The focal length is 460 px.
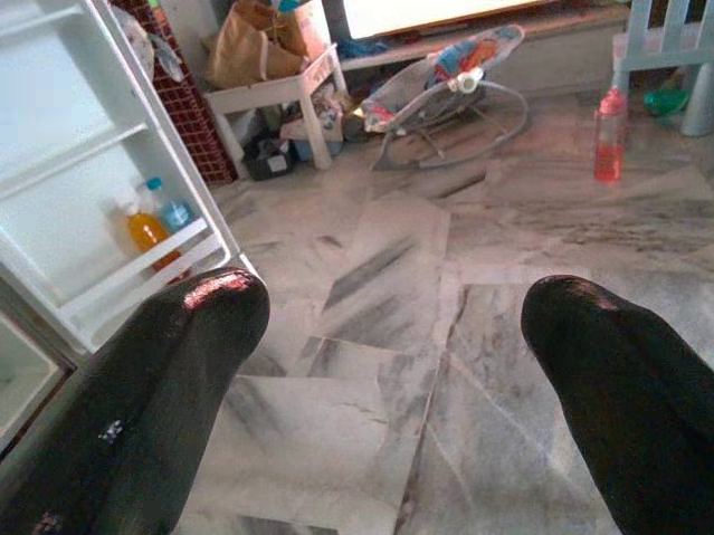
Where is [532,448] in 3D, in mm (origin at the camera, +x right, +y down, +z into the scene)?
(322, 333, 829)

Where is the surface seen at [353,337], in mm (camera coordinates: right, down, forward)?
(-9, 178, 1149)

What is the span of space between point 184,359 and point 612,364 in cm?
6.8

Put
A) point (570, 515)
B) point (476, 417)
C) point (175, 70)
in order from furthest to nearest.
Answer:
point (175, 70), point (476, 417), point (570, 515)

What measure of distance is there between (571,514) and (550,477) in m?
0.065

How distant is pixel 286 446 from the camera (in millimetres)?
960

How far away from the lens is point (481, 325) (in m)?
1.078

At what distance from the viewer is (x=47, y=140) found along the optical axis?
32.84 inches

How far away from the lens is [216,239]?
101.3 cm

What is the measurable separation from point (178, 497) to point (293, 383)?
1.052m

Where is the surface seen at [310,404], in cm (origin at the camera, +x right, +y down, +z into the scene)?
(-10.7, 31.1, 102.5)

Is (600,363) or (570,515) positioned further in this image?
(570,515)

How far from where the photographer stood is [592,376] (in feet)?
0.259

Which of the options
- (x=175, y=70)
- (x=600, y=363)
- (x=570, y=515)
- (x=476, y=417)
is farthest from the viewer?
(x=175, y=70)

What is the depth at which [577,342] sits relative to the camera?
0.270 feet

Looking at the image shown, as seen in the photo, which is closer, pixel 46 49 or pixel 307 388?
pixel 46 49

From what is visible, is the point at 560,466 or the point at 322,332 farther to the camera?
the point at 322,332

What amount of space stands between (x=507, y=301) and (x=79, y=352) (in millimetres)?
973

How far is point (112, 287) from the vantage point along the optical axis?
2.949 feet

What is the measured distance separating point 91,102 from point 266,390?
710mm

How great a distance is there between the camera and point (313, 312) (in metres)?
1.264

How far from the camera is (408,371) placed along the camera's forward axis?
102.8 cm
